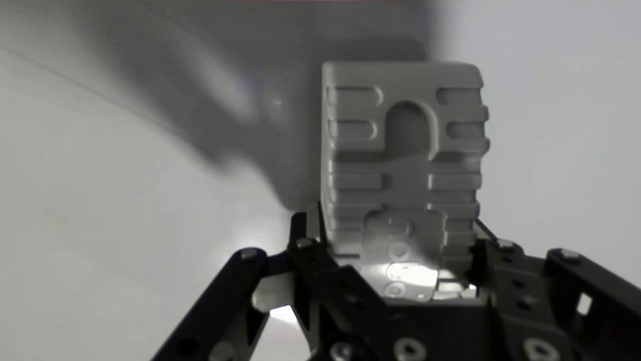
What's the depth of the point at (180, 187) in this frame (centimeters)? Format: JSON
Answer:
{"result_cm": 14.9}
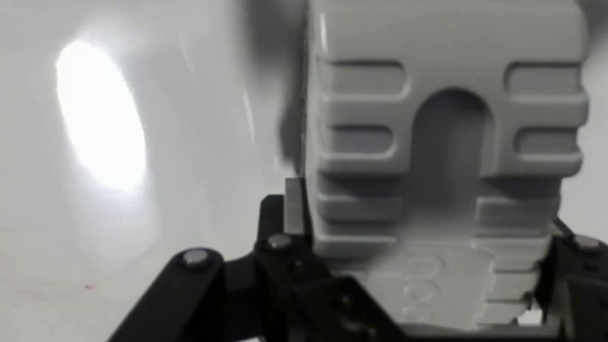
What's the depth of the point at (270, 75) in this frame (centimeters)? Format: JSON
Answer:
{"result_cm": 15.5}
